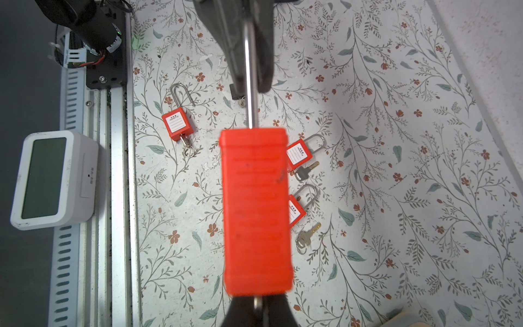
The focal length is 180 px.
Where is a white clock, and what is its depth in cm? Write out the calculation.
Pixel: (53, 200)
Endpoints: (51, 226), (58, 130)
Size in the image = √((58 - 51)² + (226 - 130)²) = 96 px
True size ≈ 13.3 cm
Distance = focal length · true size / size in the image = 180 · 13.3 / 96 = 24.9 cm
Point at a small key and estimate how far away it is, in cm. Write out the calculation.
Pixel: (302, 172)
Endpoints: (295, 176), (317, 165)
Size in the image = √((317 - 295)² + (176 - 165)²) = 25 px
True size ≈ 4.7 cm
Distance = focal length · true size / size in the image = 180 · 4.7 / 25 = 33.8 cm
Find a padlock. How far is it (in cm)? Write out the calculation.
Pixel: (300, 153)
Endpoints: (297, 140), (309, 159)
Size in the image = √((309 - 297)² + (159 - 140)²) = 22 px
True size ≈ 3.8 cm
Distance = focal length · true size / size in the image = 180 · 3.8 / 22 = 31.1 cm
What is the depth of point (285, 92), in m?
0.376
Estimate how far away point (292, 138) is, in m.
0.354
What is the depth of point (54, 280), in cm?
28.1
